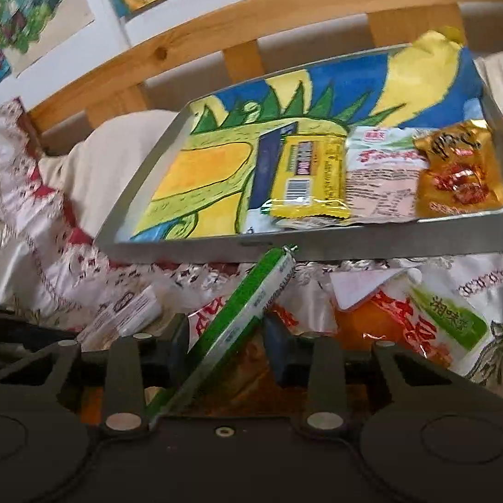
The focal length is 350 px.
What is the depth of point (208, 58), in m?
0.415
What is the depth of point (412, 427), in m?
0.049
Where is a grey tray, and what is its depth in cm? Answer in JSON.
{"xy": [485, 231], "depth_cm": 14.2}
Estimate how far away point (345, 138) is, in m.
0.275
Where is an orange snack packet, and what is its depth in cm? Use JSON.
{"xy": [462, 180], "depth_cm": 17.4}
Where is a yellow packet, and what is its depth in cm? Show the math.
Position in the image: (309, 176)
Opposite edges: (275, 176), (344, 176)
Apparent size = 344 - 275 = 69 px
Real size ≈ 5.0 cm
Depth = focal length × real size / apparent size = 350 × 5.0 / 69 = 25.4 cm
